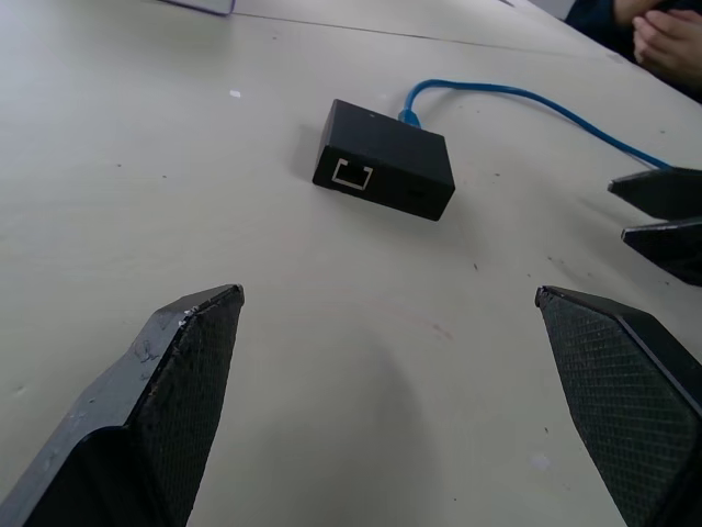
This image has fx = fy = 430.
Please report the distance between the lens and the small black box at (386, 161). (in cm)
17.5cm
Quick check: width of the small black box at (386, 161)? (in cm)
5.8cm
